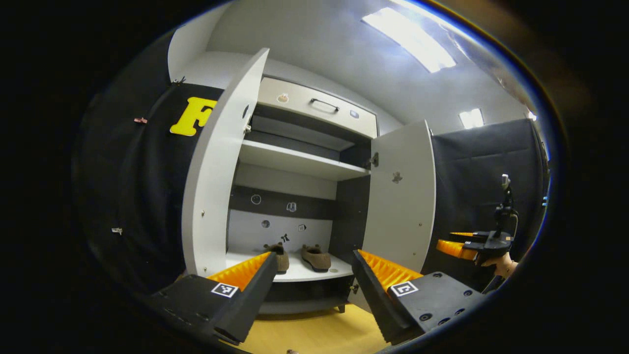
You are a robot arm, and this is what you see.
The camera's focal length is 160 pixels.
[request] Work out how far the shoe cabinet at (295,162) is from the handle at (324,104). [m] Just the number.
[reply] 0.269
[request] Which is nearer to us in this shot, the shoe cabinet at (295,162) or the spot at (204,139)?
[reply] spot at (204,139)
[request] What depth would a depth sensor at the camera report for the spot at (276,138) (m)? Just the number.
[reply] 0.681
